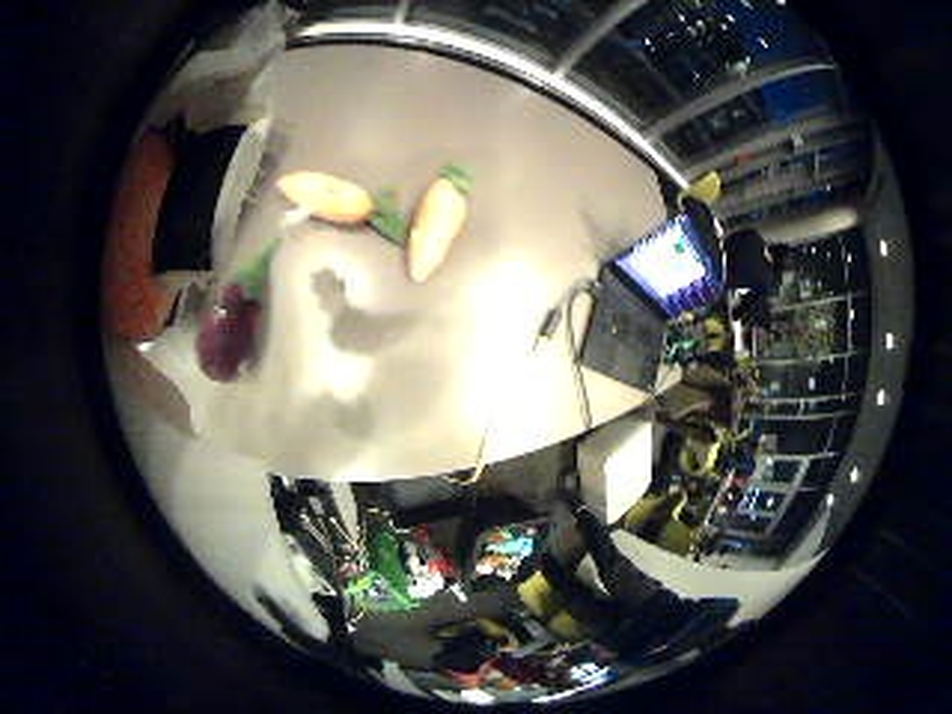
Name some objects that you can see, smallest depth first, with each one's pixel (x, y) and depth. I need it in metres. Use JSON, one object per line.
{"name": "orange toy carrot", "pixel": [328, 197], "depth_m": 0.227}
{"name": "orange toy carrot", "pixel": [441, 212], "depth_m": 0.305}
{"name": "black laptop", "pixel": [673, 269], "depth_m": 0.484}

